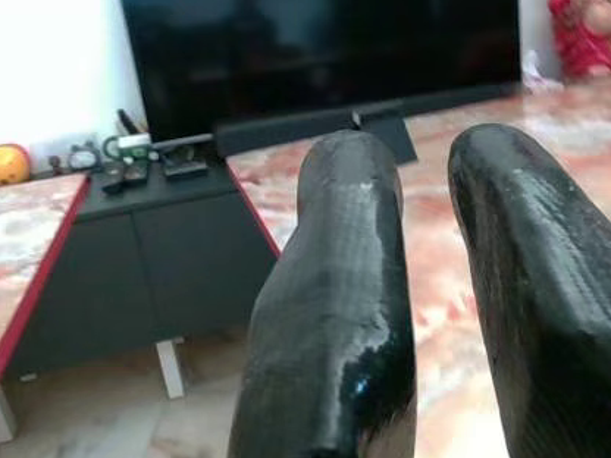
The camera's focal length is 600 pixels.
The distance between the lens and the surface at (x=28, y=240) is 711 mm.
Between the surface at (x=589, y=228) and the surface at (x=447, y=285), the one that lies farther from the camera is the surface at (x=447, y=285).
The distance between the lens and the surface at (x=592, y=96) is 958 mm.
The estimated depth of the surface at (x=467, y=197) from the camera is 85 mm.
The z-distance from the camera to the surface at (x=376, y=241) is 72 mm.
